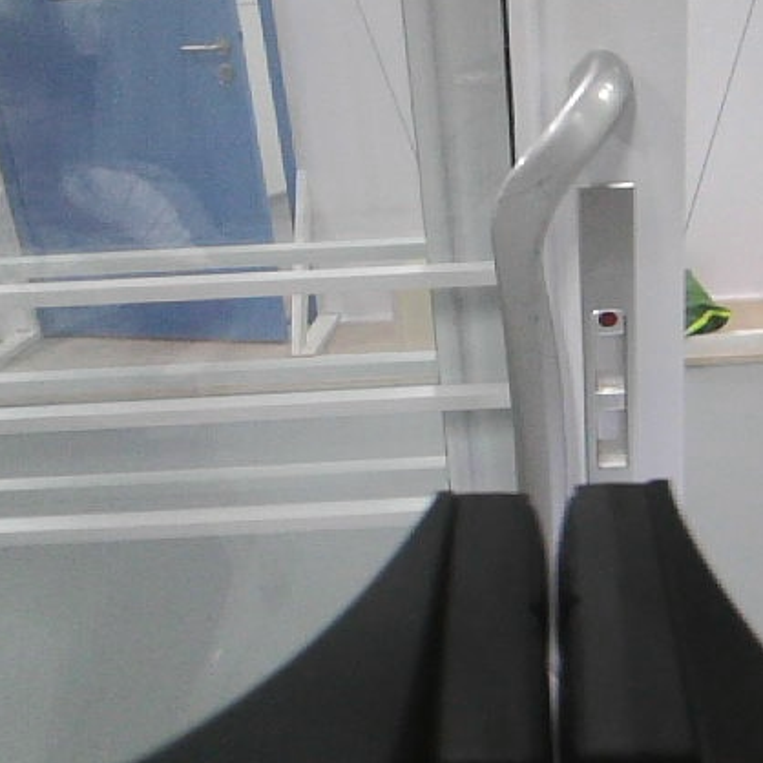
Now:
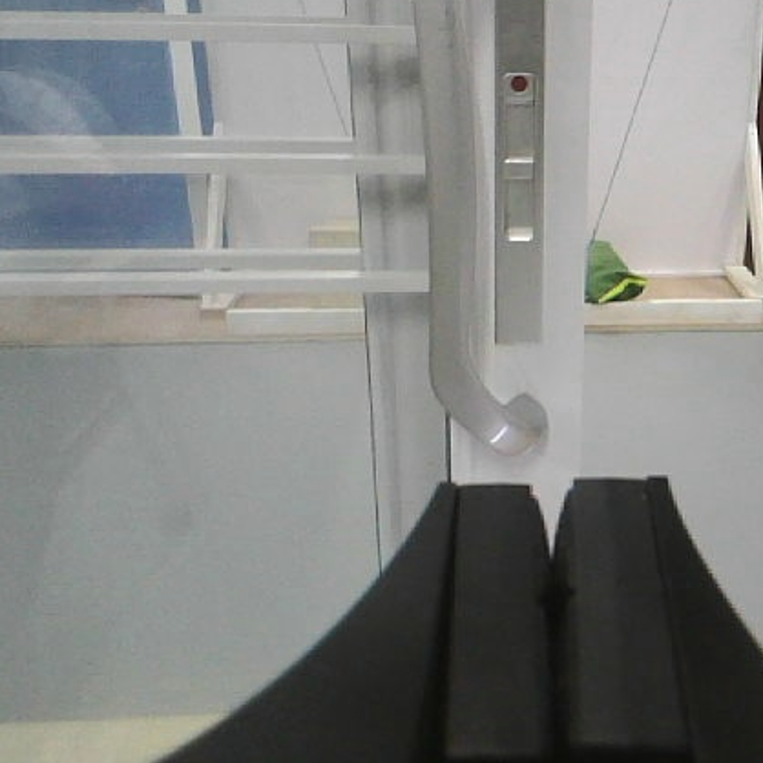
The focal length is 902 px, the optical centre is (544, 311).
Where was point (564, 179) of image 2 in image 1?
[659, 413]
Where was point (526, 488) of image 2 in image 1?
on the gripper
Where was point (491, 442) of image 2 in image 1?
hidden
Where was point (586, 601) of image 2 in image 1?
on the gripper
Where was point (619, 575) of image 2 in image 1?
on the gripper
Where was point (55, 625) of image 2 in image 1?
out of view
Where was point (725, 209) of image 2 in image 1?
out of view
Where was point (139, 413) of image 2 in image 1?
[234, 633]
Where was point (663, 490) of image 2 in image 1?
on the gripper
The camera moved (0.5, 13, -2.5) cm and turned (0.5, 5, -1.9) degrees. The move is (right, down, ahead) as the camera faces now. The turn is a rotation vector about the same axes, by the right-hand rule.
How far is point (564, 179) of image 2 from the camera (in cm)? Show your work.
Match in image 1: (659, 413)
Lens distortion: small
Corrected for the turn = (659, 413) rotated by (-0.5, -5, 1.9) degrees = (576, 423)
Disparity in y = 423 - 179 = 244 px
Pixels from centre = 423 - 311 = 112 px
Depth = (focal length * move down - pixels from centre * move ahead) / disparity = (902 * 13 - 112 * (-2.5)) / 244 = (11726 - (-280)) / 244 = 12006 / 244 = 49.2 cm
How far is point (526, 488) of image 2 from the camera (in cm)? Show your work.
Match in image 1: it moves with the camera, so can't triangulate
Depth ≈ 11.3 cm
